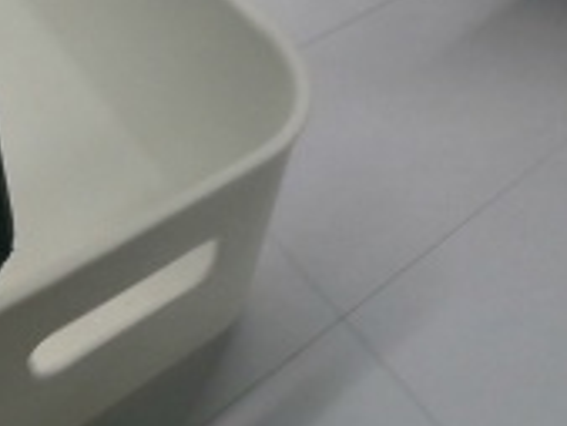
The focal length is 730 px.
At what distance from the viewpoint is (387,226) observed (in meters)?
0.237

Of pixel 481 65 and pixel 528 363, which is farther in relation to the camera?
pixel 481 65

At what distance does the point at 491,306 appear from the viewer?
0.225m

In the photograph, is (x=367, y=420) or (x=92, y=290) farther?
(x=367, y=420)

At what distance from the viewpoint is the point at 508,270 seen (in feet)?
0.762

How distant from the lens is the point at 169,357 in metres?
0.192

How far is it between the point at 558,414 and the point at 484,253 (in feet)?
0.175

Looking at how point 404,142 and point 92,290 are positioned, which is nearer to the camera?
point 92,290

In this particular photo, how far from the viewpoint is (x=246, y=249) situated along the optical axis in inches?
6.56

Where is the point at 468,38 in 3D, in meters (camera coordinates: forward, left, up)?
(0.287, -0.075, 0.071)

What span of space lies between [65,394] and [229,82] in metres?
0.077

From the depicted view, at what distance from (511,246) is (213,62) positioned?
0.123 m

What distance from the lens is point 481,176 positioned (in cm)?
25.1

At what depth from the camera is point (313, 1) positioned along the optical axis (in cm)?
28.8

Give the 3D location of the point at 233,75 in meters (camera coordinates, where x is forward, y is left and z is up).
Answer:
(0.164, 0.011, 0.031)

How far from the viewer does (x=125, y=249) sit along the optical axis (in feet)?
0.398

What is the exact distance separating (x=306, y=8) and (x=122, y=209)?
11.6 centimetres

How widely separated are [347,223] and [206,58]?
0.276 feet

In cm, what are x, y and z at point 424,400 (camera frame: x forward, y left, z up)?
(20.7, -4.0, -5.3)

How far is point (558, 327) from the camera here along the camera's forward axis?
22.4 cm

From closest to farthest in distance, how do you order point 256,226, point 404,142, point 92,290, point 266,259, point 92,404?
point 92,290
point 256,226
point 92,404
point 266,259
point 404,142

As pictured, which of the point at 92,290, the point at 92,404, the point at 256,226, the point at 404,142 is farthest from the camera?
the point at 404,142

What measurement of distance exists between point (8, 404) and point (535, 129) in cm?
20.2
